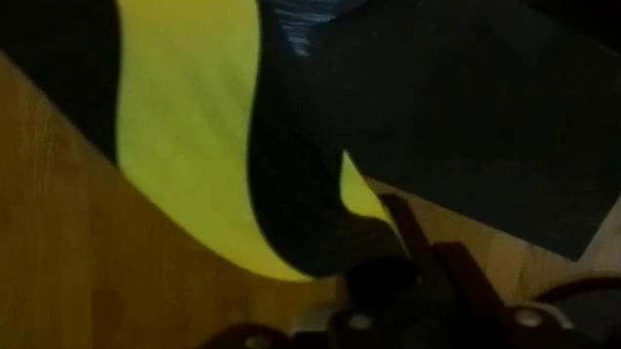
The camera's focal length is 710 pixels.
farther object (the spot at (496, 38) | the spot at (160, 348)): spot at (160, 348)
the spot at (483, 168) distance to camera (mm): 1138
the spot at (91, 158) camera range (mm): 1152
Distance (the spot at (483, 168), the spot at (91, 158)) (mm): 630
